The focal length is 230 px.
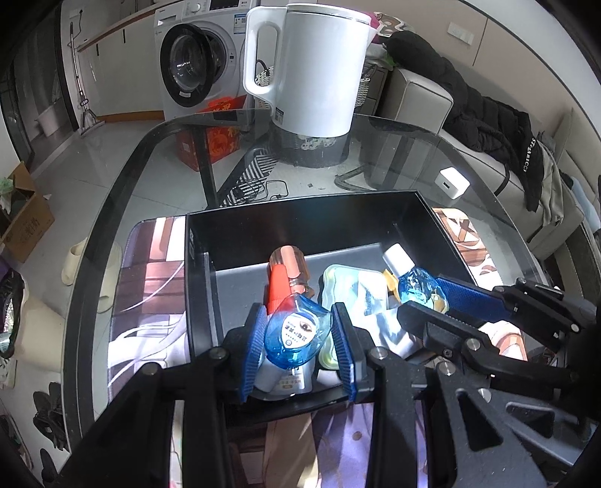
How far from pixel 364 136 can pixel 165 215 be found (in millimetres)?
349

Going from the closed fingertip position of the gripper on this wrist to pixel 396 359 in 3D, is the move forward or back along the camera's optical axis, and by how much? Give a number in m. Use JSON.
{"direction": "back", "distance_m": 0.059}

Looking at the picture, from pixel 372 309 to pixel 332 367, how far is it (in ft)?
0.169

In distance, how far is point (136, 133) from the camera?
113.8 cm

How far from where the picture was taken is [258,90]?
0.309m

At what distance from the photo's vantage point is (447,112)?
587mm

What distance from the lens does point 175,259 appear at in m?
0.189

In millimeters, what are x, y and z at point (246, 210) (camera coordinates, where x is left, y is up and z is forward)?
(34, 26, 145)

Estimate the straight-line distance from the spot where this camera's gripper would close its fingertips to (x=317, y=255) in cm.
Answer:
7.9

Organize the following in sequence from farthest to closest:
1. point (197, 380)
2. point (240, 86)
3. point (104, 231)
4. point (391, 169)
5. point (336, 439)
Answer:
point (240, 86) > point (391, 169) > point (104, 231) > point (336, 439) > point (197, 380)

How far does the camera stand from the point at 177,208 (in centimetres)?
23.2

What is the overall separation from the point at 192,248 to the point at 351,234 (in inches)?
5.03

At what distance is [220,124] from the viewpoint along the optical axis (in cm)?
35.1

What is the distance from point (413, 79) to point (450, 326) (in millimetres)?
863

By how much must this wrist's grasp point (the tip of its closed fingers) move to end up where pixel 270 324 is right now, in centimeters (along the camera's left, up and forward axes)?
(1.4, -0.4, -1.7)

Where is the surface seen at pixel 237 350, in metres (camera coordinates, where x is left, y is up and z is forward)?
(0.024, -0.039, 0.081)

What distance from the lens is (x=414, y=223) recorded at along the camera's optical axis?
17.6cm

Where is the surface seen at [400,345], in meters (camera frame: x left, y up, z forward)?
(-0.069, -0.066, 0.138)

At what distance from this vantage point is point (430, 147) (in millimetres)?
404

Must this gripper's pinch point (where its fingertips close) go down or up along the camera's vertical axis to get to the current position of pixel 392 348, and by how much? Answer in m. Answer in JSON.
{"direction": "down", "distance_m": 0.032}

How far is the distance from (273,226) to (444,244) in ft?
0.419

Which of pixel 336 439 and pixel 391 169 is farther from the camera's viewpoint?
pixel 391 169

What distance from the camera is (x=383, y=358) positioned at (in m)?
0.073

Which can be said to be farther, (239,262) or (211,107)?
(211,107)

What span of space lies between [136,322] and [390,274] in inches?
8.58

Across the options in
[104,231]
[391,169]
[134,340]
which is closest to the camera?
[134,340]

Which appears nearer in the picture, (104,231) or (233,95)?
(104,231)
